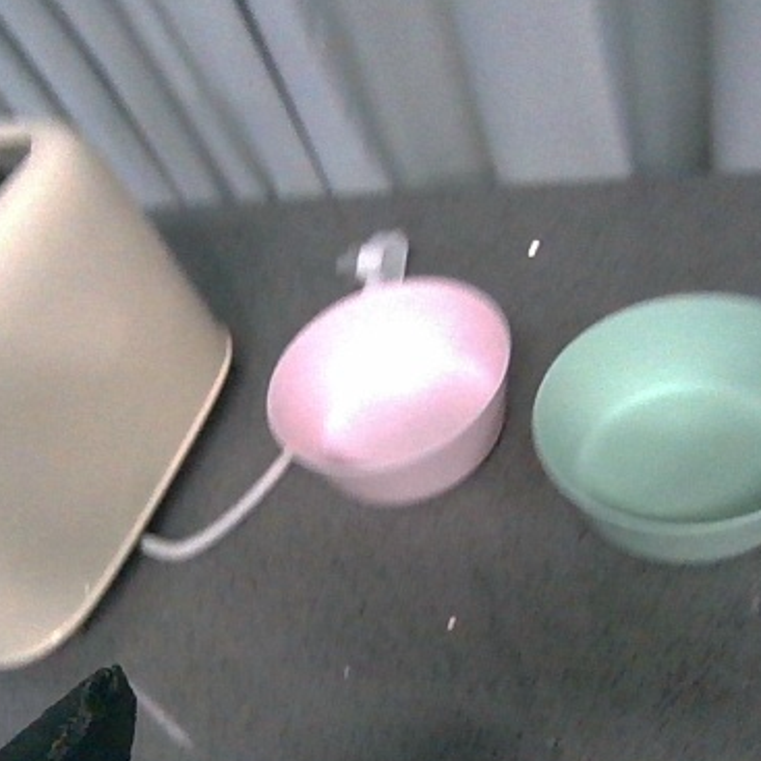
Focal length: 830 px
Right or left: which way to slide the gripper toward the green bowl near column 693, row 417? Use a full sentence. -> Relative to the gripper, the green bowl near column 693, row 417 is on the right.
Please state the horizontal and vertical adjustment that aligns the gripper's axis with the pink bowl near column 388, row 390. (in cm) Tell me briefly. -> Move 0.4 centimeters left and 9.7 centimeters down.
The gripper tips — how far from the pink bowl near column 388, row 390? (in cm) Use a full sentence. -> From the end effector fingertips to the pink bowl near column 388, row 390 it is 33.9 centimeters.
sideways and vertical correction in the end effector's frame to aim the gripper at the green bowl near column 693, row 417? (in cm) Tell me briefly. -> You'd move 13.0 centimeters right and 8.2 centimeters down.
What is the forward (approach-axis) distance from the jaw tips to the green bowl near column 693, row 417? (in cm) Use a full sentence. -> Moving straight along its axis, the tool tip reaches the level of the green bowl near column 693, row 417 after 25.8 centimeters.
